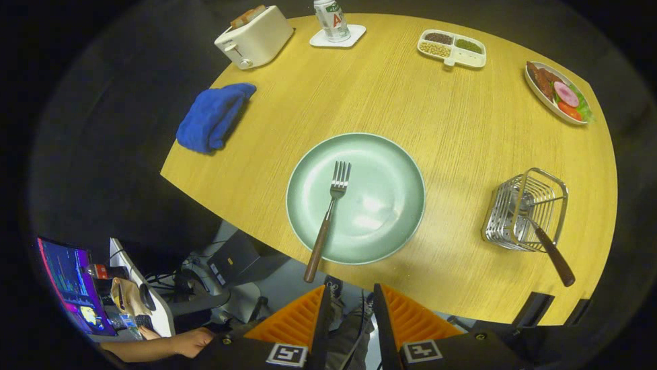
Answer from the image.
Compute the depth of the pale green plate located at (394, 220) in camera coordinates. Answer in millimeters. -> 307 mm
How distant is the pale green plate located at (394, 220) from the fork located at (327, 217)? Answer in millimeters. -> 99 mm
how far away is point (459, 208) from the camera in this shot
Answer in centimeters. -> 28.6 cm
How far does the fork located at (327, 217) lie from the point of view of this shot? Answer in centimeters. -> 32.1 cm
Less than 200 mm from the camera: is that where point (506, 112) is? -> Nope
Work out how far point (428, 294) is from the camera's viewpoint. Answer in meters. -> 0.260 m
